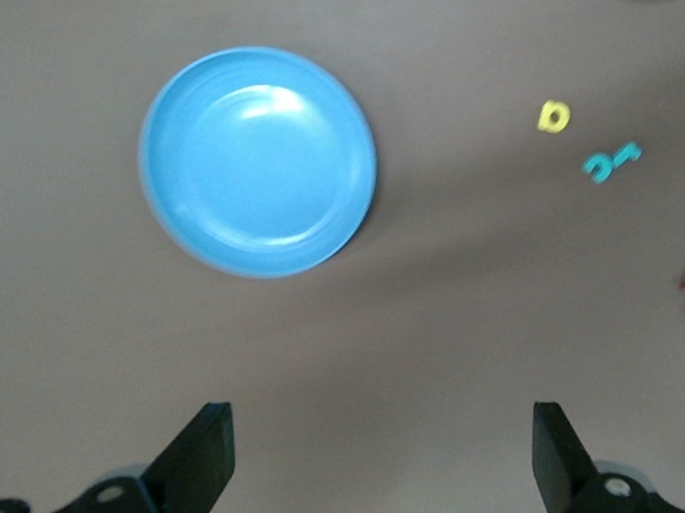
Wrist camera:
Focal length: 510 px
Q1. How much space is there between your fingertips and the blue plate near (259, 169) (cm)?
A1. Approximately 33.7 cm

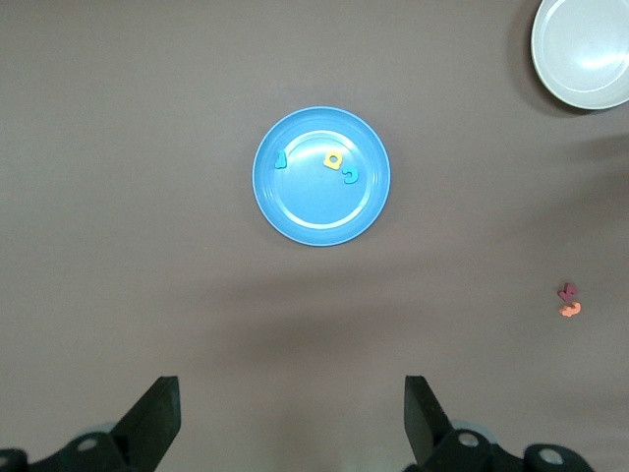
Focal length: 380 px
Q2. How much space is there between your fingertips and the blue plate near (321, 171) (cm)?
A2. Approximately 43.3 cm

